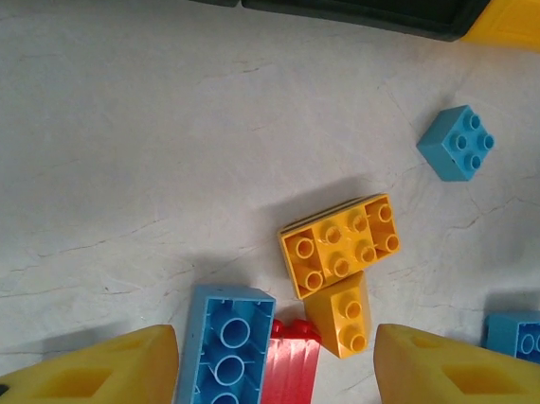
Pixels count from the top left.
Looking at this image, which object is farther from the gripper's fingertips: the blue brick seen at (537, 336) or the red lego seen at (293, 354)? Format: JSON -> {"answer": "blue brick"}
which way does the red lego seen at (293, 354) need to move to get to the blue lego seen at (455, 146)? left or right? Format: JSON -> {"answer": "right"}
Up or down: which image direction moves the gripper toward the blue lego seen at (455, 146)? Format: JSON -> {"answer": "up"}
